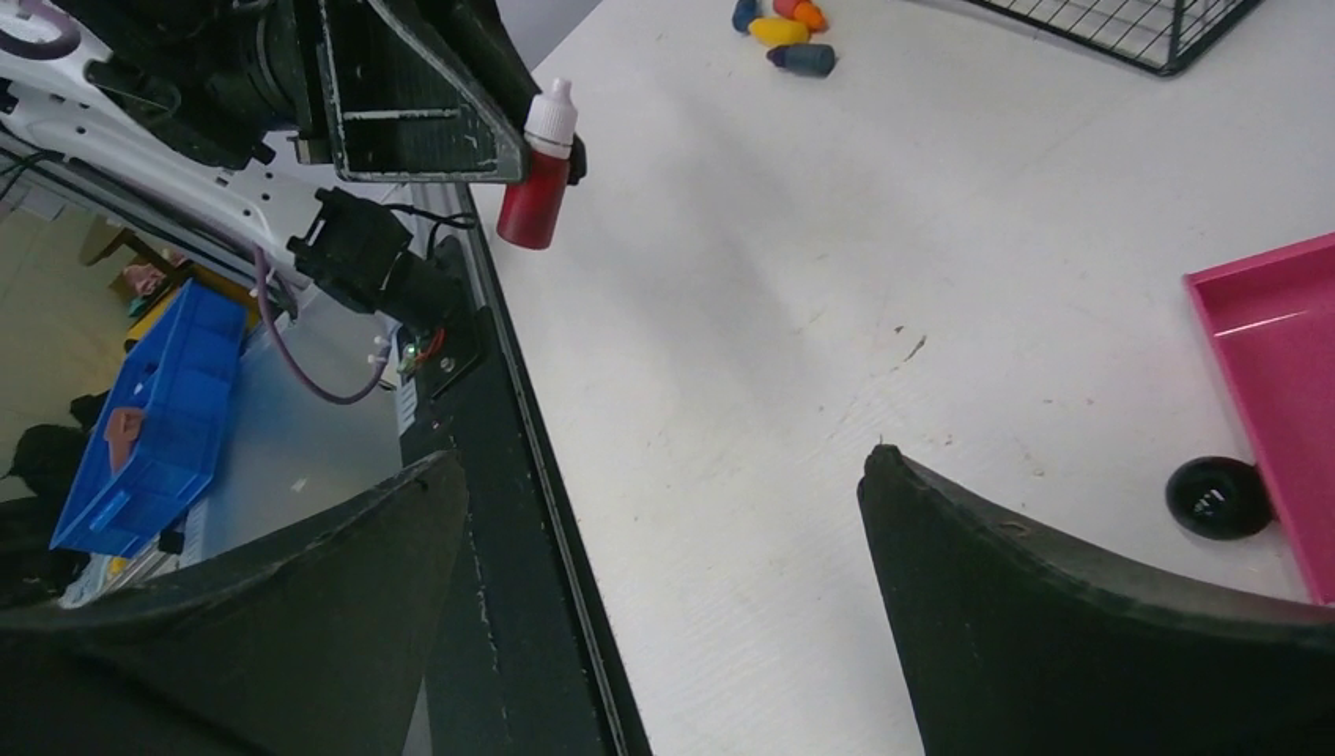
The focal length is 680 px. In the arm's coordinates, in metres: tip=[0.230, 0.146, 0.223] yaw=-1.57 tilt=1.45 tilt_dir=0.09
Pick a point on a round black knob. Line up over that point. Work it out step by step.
Round black knob: pixel (1216, 487)
Where the gripper would land: (937, 628)
Error right in the image ~ 0.112 m
Error up in the image ~ 0.030 m
Image right, in the arm's axes = (cos(yaw), sin(yaw)) = (cos(-1.57), sin(-1.57)) = (0.001, -1.000)
Image up, in the arm's axes = (-sin(yaw), cos(yaw)) = (1.000, 0.001)
Move = error right * image right + error up * image up = 0.112 * (0.001, -1.000) + 0.030 * (1.000, 0.001) = (0.030, -0.112) m
New position = tip + move = (0.230, 0.146) + (0.030, -0.112) = (0.260, 0.034) m
Length of the move = sqrt(0.030**2 + (-0.112)**2) = 0.116 m
Lined up already (within 0.02 m)? 0.116 >= 0.02, so no
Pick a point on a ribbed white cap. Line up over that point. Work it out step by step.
Ribbed white cap: pixel (548, 126)
Where the gripper would land: (937, 628)
Error right in the image ~ -0.042 m
Error up in the image ~ 0.131 m
Image right, in the arm's axes = (cos(yaw), sin(yaw)) = (cos(-1.57), sin(-1.57)) = (0.001, -1.000)
Image up, in the arm's axes = (-sin(yaw), cos(yaw)) = (1.000, 0.001)
Move = error right * image right + error up * image up = -0.042 * (0.001, -1.000) + 0.131 * (1.000, 0.001) = (0.131, 0.042) m
New position = tip + move = (0.230, 0.146) + (0.131, 0.042) = (0.361, 0.188) m
Length of the move = sqrt(0.131**2 + 0.042**2) = 0.138 m
Lined up already (within 0.02 m)? 0.138 >= 0.02, so no
